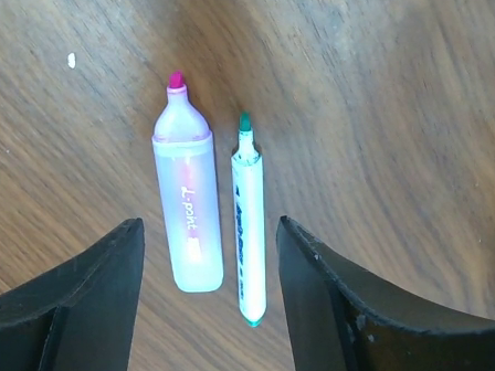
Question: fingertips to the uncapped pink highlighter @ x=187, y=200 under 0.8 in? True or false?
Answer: false

